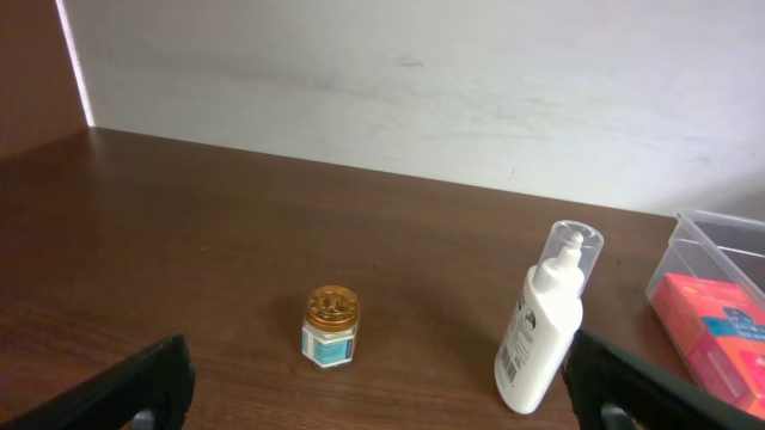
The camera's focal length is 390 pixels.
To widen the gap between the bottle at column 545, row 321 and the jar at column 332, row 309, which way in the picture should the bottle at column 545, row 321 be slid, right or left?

Right.

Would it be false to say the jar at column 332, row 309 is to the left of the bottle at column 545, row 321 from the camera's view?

No.

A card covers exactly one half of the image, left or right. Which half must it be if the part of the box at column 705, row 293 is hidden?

Right.

